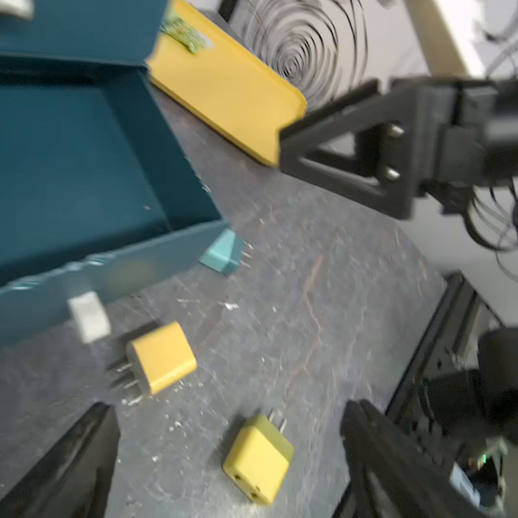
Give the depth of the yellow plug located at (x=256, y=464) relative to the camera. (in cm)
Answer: Looks like 25.0 centimeters.
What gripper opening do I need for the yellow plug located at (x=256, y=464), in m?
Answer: Around 0.047 meters, I'd say.
